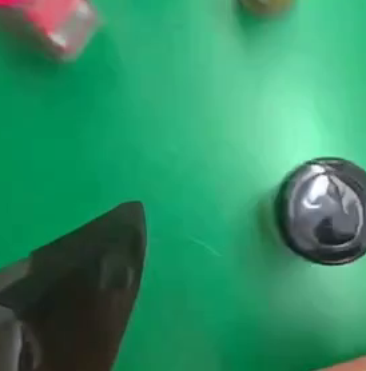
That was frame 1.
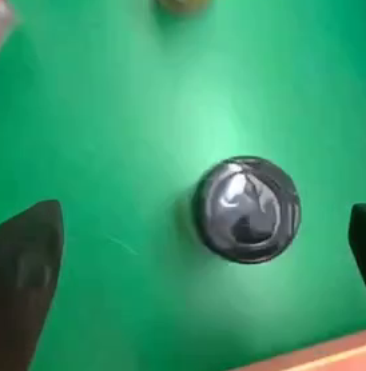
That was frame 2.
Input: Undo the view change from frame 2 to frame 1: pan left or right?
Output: Right
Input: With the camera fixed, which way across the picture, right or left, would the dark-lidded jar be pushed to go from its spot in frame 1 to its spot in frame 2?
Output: Left
